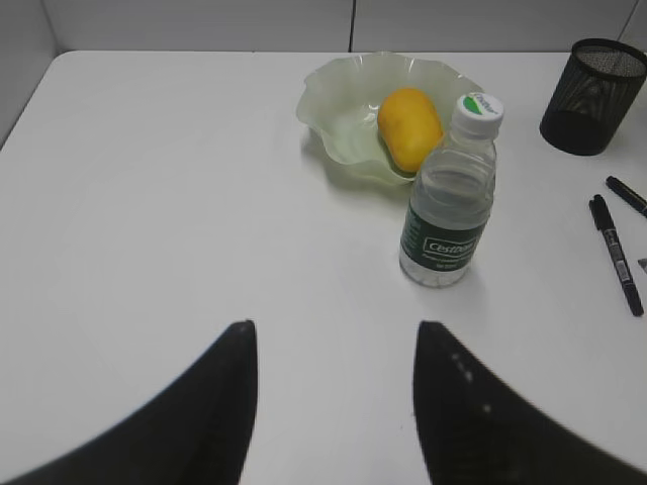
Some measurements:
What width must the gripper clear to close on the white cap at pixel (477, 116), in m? Close to 0.029 m.
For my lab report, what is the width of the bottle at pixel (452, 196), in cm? Somewhere near 5.7 cm.
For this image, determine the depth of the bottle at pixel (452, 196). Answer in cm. Around 35.5 cm.
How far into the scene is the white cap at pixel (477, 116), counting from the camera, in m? About 0.316 m.
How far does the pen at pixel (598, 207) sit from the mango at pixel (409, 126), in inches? Roughly 8.0 in in a straight line.
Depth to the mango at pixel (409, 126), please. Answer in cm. Close to 50.5 cm.
